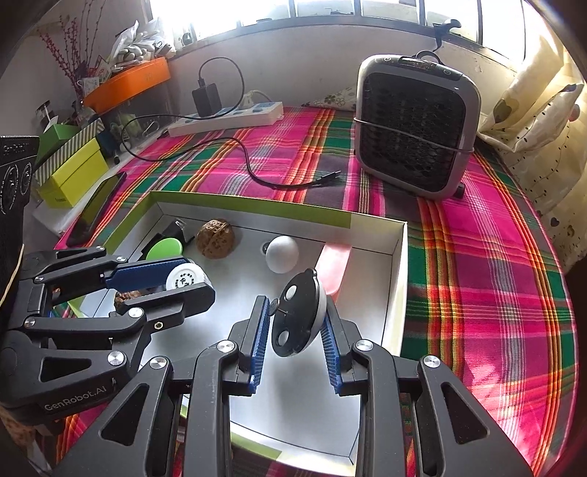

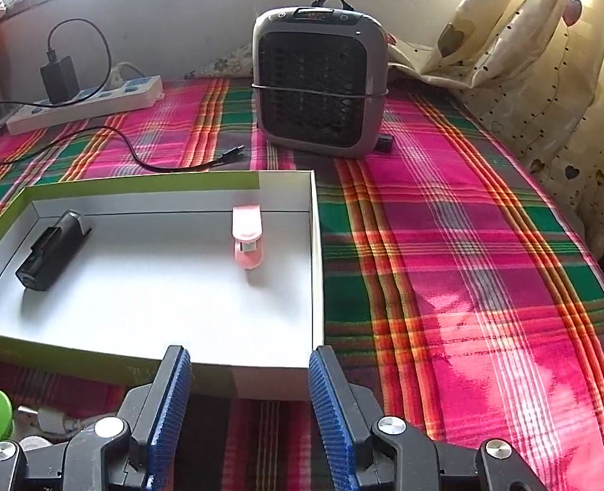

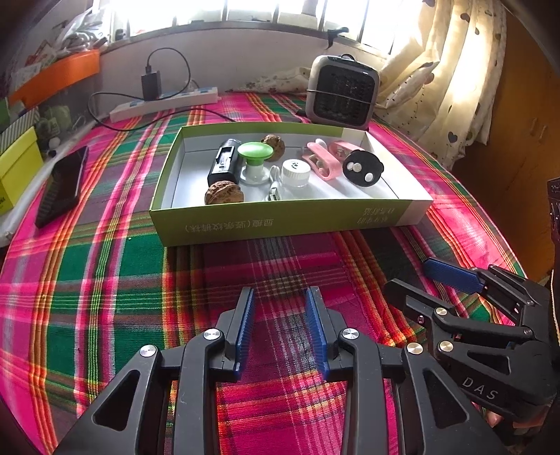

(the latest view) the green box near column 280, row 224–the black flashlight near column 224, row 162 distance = 8.4 cm
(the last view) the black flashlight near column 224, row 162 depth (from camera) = 18.2 cm
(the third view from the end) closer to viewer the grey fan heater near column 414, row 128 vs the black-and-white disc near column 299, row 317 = The black-and-white disc
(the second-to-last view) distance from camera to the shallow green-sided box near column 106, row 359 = 14.3 cm
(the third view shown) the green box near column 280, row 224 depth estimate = 14.8 cm
